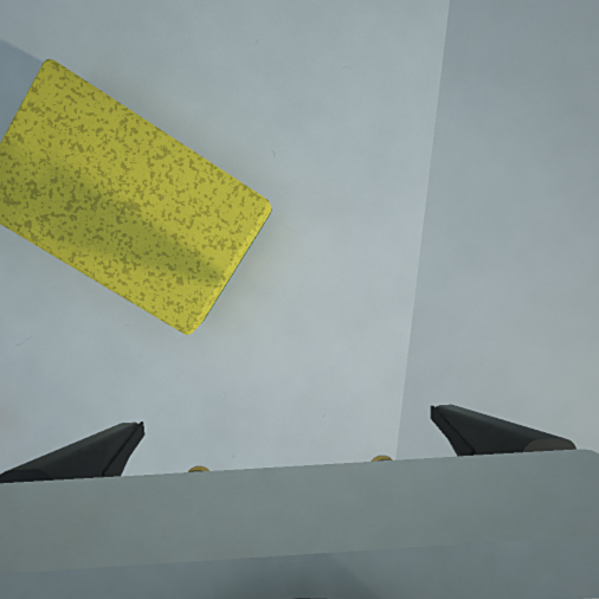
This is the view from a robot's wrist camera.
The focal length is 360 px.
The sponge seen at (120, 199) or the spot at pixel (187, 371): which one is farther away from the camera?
The spot at pixel (187, 371) is further.

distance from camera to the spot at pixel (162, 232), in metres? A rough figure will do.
0.16m or so.

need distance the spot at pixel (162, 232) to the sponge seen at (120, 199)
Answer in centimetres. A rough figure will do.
2cm

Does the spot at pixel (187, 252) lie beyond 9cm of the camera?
yes

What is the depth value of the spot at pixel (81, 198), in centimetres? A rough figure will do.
About 15cm from the camera.

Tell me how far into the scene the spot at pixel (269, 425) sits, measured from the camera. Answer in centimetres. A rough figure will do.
20cm, roughly.

